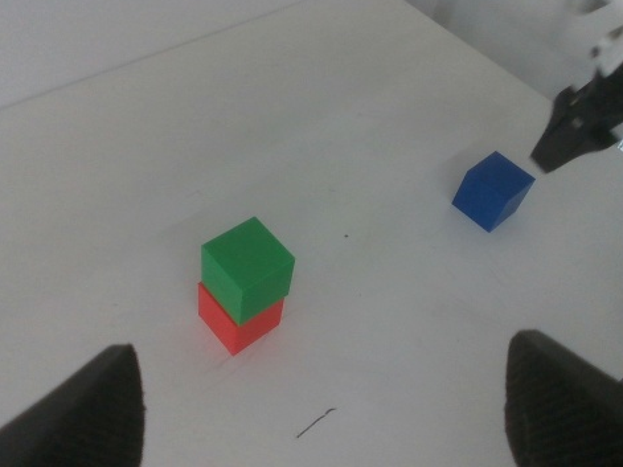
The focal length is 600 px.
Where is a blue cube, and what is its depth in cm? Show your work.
Pixel: (496, 184)
Endpoints: (471, 219), (511, 163)
Size in the image = sqrt((511 - 471)**2 + (219 - 163)**2) = 69 px
Physical size ~ 6.7 cm
Distance = focal length * physical size / size in the image = 600 * 6.7 / 69 = 58.3 cm
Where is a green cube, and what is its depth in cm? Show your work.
Pixel: (246, 259)
Endpoints: (210, 292), (283, 246)
Size in the image = sqrt((283 - 210)**2 + (292 - 246)**2) = 86 px
Physical size ~ 6.7 cm
Distance = focal length * physical size / size in the image = 600 * 6.7 / 86 = 46.7 cm
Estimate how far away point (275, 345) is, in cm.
51.0
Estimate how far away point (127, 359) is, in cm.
10.7
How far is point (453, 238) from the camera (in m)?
0.600
